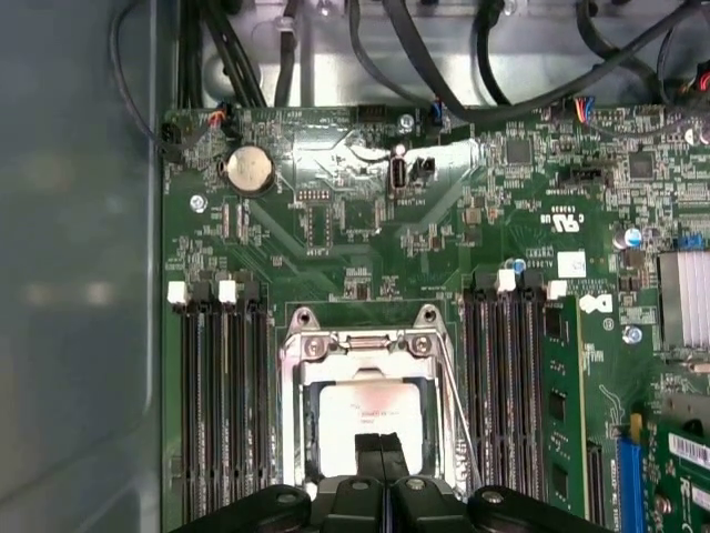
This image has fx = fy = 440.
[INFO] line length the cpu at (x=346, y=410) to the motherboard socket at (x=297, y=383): 1.0 inches
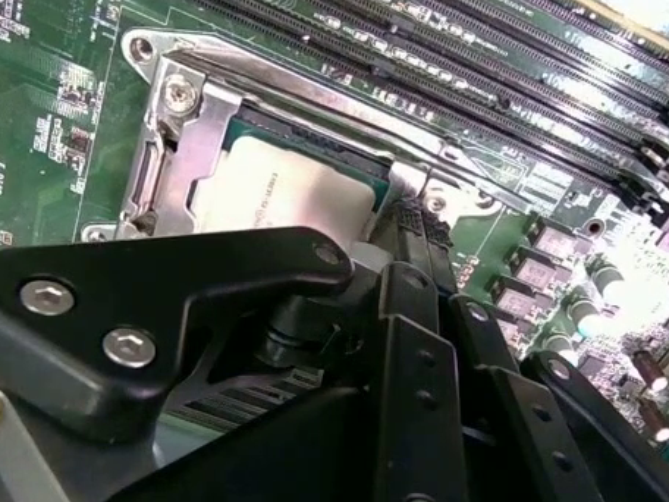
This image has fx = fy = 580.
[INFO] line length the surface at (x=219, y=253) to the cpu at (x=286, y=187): 2.1 inches
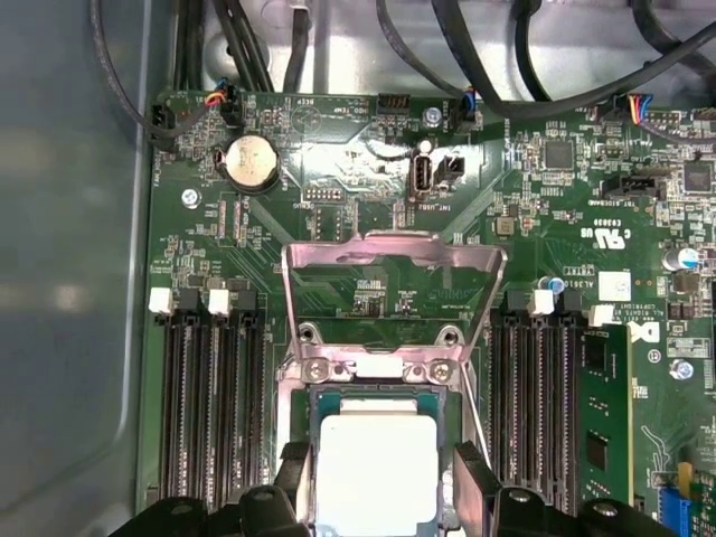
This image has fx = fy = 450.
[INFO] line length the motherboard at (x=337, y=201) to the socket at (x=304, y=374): 2.7 inches
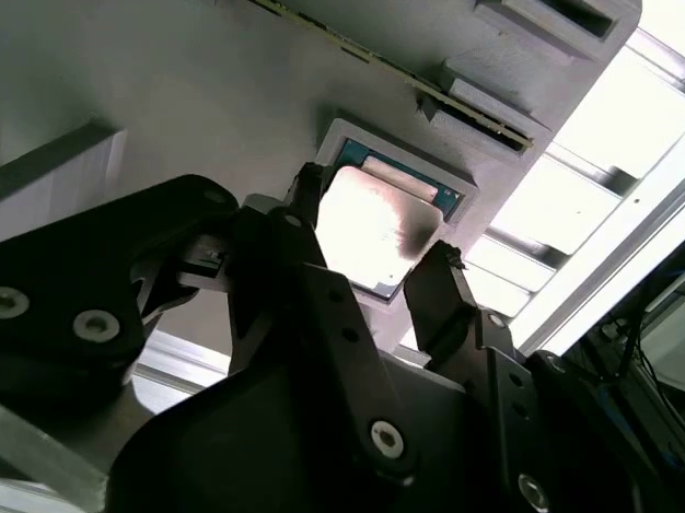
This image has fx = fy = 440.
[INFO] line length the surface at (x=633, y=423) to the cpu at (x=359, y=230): 37.2 inches
